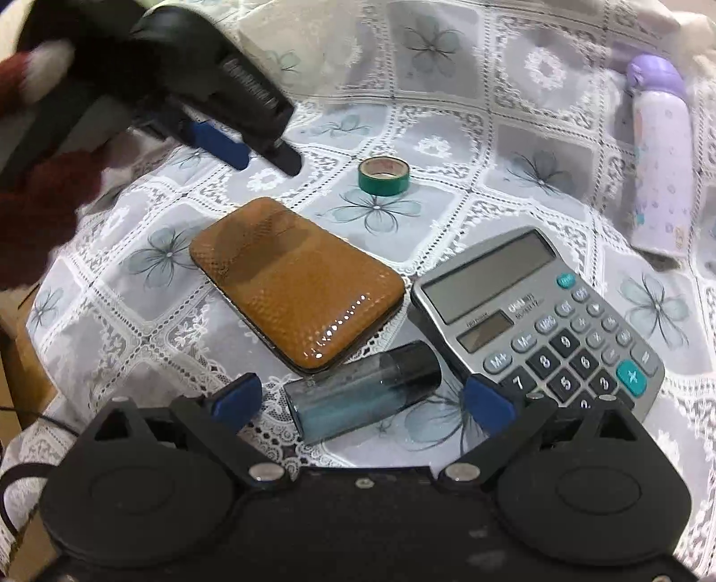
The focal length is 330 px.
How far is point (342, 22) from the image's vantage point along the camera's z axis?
0.308 m

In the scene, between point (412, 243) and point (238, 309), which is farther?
point (412, 243)

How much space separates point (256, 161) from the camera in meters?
0.339

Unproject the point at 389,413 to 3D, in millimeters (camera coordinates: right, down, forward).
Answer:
(9, 47, 130)

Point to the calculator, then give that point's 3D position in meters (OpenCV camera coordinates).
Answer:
[533,323], at (0.093, 0.015, 0.172)

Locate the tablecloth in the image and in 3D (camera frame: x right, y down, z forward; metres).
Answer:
(448, 112), at (0.091, -0.206, 0.327)

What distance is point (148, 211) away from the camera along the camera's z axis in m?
0.280

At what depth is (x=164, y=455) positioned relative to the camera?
5.3 centimetres

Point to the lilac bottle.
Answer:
(660, 152)

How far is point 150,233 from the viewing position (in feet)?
0.849

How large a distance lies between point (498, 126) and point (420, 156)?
9.2cm

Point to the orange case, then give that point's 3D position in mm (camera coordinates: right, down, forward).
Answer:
(298, 282), at (-39, -8, 190)

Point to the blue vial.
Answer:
(365, 394)

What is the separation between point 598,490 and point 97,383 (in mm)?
247

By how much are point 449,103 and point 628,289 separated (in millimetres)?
262

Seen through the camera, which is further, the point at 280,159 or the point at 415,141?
the point at 415,141

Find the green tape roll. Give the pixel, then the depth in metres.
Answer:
(384,175), 0.285 metres

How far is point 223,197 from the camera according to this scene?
0.297m

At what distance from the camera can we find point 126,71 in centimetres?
7.4

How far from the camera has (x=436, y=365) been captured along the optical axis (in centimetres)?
13.4

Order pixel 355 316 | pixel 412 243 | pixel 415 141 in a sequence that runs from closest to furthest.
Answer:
pixel 355 316, pixel 412 243, pixel 415 141

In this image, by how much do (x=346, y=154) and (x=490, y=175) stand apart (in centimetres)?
15.3

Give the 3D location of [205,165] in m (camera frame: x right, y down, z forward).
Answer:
(-0.184, -0.150, 0.330)
